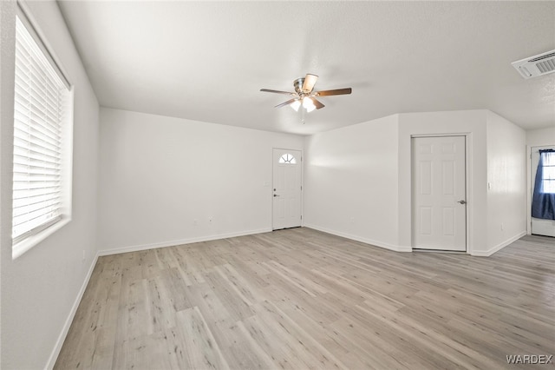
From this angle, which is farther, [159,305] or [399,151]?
[399,151]

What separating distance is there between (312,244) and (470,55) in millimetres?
3677

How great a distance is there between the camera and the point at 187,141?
15.0 feet

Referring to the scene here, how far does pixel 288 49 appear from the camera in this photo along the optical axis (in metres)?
2.10

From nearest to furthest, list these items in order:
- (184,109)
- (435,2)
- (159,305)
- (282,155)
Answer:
(435,2) < (159,305) < (184,109) < (282,155)

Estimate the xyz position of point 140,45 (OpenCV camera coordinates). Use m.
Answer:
(-1.32, -1.34, 2.08)

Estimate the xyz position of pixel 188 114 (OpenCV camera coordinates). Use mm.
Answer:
(-1723, -1370, 4199)

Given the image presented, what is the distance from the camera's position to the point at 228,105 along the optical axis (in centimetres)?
369

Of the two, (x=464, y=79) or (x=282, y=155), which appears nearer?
(x=464, y=79)

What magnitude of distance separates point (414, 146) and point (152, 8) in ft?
14.5

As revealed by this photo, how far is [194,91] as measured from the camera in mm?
3137

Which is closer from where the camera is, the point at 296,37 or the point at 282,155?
the point at 296,37

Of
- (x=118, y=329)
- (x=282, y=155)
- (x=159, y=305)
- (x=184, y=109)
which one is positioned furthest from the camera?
(x=282, y=155)

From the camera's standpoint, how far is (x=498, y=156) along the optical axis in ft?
13.7

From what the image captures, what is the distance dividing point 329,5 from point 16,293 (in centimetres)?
256

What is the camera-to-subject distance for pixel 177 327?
6.35 ft

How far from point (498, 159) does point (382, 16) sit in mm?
4321

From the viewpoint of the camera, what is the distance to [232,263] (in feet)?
11.3

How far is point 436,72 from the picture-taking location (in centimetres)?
253

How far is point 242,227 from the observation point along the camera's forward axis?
5262mm

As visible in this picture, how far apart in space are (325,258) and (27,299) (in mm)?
3407

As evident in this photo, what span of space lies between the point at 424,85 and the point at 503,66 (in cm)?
73

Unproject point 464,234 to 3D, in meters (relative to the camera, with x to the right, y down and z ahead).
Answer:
(3.41, 0.91, 3.96)
